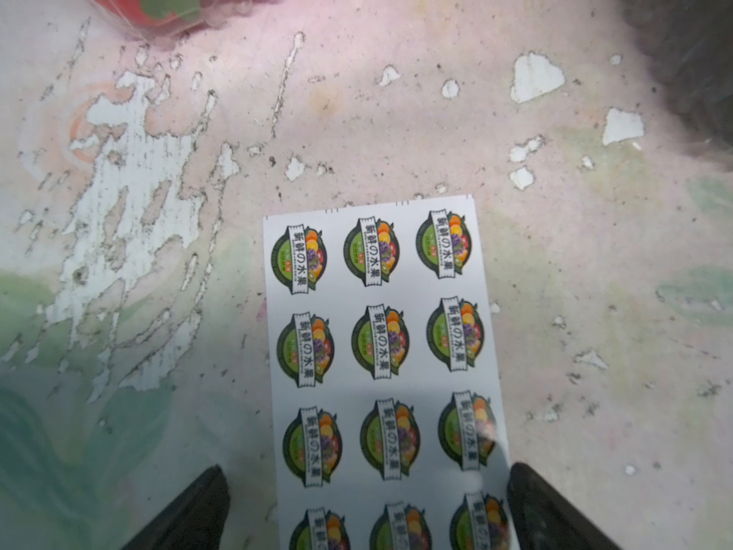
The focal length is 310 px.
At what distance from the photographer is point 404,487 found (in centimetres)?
9.1

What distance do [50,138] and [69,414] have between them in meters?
0.092

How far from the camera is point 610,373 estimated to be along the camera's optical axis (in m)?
0.098

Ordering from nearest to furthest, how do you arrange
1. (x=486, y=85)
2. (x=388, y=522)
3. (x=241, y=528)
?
(x=241, y=528), (x=388, y=522), (x=486, y=85)

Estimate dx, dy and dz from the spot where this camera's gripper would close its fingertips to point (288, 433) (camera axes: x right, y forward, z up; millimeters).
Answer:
(-25, 3, 9)

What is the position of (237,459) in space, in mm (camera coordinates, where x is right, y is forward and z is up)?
(-41, 93, -54)

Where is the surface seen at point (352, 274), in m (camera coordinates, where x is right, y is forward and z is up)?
(-0.005, 0.104, 0.000)

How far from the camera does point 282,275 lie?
0.104 meters

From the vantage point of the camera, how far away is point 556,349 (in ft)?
0.325

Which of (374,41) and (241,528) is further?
(374,41)

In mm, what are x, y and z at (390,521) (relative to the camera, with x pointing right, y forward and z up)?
(7, 90, -71)

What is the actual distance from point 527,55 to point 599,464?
0.438ft

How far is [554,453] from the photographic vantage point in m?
0.093

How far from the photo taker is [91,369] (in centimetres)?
9.9

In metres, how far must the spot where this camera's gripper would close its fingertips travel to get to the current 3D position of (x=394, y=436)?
0.013

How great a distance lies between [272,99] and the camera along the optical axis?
11.6 centimetres

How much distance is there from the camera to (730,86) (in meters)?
0.097

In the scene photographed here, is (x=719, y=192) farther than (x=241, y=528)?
Yes

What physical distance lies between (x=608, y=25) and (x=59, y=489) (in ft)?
0.784

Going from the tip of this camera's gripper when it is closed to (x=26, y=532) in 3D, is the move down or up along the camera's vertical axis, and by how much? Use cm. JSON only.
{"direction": "down", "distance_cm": 1.7}

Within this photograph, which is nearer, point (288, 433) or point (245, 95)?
point (288, 433)

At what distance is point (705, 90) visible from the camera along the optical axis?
0.343 ft

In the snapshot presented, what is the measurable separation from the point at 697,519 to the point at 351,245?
0.438ft

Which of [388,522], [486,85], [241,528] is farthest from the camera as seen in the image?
[486,85]

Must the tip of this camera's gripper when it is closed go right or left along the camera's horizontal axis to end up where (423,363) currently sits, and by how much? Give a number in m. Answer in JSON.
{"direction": "right", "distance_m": 0.018}

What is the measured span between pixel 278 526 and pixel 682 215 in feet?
0.517

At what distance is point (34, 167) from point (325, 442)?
138 millimetres
